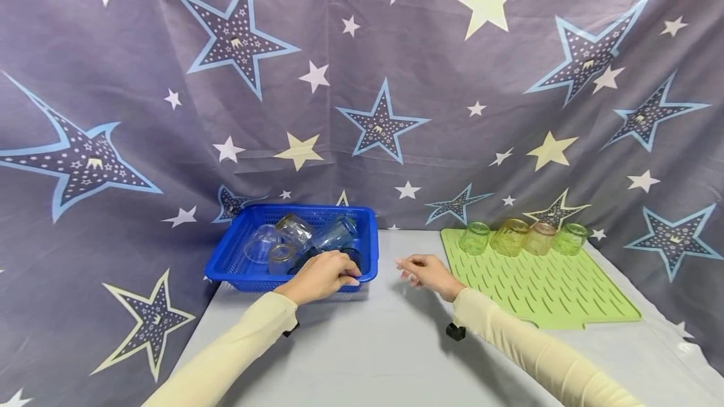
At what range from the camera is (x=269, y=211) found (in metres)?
0.76

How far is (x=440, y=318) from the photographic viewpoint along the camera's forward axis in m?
0.60

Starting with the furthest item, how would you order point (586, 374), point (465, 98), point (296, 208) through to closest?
point (296, 208)
point (465, 98)
point (586, 374)

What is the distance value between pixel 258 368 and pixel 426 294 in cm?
37.4

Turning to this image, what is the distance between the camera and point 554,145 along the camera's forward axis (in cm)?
65.9

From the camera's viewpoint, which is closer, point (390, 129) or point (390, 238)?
point (390, 129)

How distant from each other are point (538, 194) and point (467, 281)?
0.33 metres

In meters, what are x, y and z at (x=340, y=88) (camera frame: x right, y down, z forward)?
(-0.062, -0.263, 0.564)

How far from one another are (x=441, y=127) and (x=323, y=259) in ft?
1.24

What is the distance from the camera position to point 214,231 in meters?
0.62

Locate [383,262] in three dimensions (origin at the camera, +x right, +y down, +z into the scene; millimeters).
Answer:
(32, 172, 723)

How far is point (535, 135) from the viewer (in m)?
0.64

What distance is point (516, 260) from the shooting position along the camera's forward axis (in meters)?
0.75

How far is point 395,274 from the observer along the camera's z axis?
68.7cm

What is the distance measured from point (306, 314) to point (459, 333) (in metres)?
0.31

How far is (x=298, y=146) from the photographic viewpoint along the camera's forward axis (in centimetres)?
62.5

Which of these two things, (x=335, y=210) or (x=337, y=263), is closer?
(x=337, y=263)

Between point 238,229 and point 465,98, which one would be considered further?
point 238,229

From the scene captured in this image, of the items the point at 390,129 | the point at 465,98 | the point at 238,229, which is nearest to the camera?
the point at 465,98

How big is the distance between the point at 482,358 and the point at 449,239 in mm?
354

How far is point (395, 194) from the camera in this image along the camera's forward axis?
71.2 cm

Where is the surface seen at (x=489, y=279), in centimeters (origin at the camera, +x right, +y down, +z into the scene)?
(29.7, 21.2, 68.9)

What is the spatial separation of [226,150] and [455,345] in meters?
0.65
